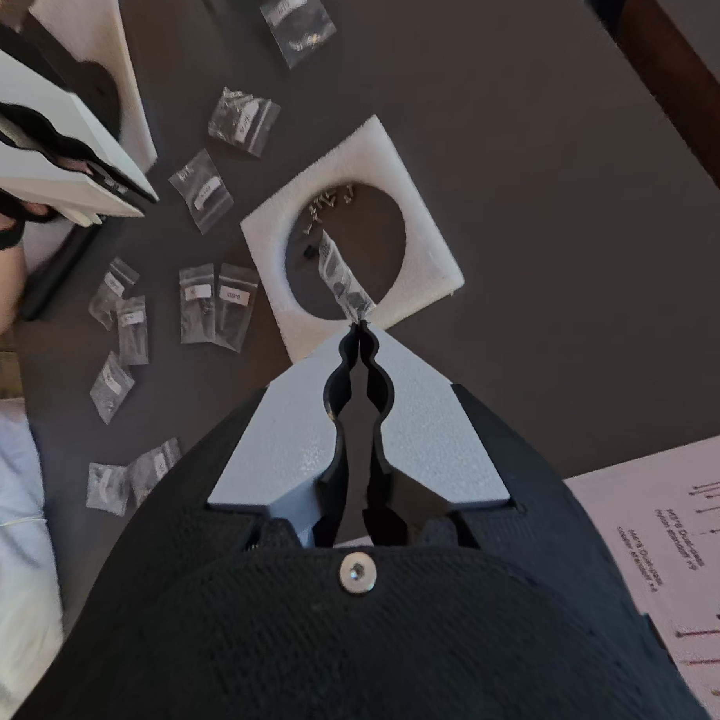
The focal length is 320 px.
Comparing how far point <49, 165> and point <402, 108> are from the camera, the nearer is point <49, 165>.
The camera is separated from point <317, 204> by 21 centimeters.
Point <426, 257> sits 17 centimeters from the camera.
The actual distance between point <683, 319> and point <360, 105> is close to 22 centimeters.
